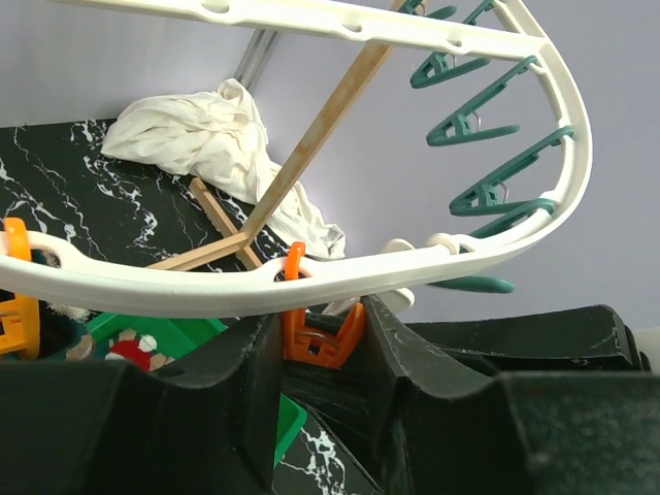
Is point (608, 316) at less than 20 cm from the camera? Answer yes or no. Yes.
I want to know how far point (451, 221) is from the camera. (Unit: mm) Maybe 662 mm.
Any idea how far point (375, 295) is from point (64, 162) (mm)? Best guess: 605 mm.
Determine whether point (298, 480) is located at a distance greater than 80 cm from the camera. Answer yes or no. No.
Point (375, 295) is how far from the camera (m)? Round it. Close to 0.13 m.
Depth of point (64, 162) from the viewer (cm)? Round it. Close to 57 cm.
